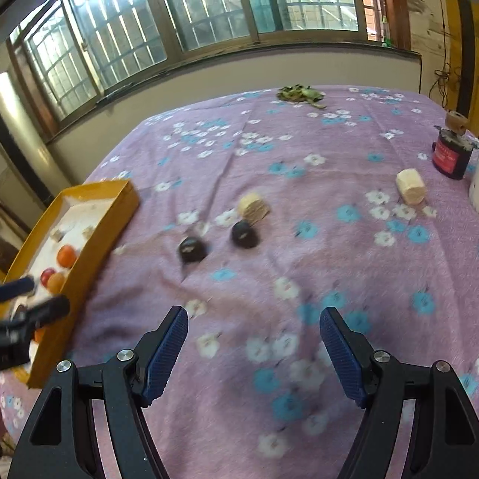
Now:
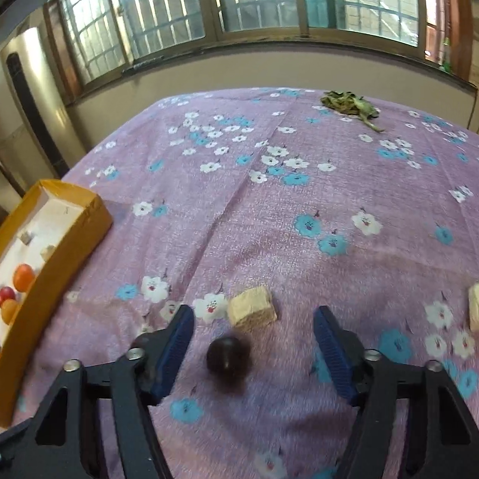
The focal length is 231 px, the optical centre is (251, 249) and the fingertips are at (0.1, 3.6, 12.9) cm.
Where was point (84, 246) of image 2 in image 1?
[121, 220]
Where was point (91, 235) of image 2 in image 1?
[126, 211]
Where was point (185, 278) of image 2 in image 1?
[207, 208]
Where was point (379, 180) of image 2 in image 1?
[324, 137]
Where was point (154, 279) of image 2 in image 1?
[187, 213]
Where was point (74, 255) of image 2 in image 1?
[114, 226]
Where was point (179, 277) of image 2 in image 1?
[203, 208]
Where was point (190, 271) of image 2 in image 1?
[210, 204]
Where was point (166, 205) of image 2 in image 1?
[181, 179]
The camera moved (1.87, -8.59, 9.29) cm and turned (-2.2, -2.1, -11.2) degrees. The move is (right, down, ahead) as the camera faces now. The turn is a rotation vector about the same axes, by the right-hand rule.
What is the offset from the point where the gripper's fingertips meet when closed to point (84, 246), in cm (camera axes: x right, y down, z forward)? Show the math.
Same point in image 1: (121, 220)
Lens distortion: too large to triangulate
Estimated depth: about 19.0 cm
Right of the camera: about -17.0 cm
Down from the camera: about -0.2 cm
Offset = (right, down, depth) - fingertips = (-17.0, -0.2, 19.0) - (0.1, 3.6, 12.9) = (-17.1, -3.8, 6.1) cm
Would the fingertips close on that exact spot? no
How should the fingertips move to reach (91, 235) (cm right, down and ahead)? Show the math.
Same point in image 1: (126, 211)
Lens distortion: too large to triangulate
Estimated depth: about 19.6 cm
Right of the camera: about -16.5 cm
Down from the camera: about -1.4 cm
Offset = (right, down, depth) - fingertips = (-16.5, -1.4, 19.6) - (0.1, 3.6, 12.9) = (-16.6, -5.0, 6.7) cm
Would the fingertips close on that exact spot? no
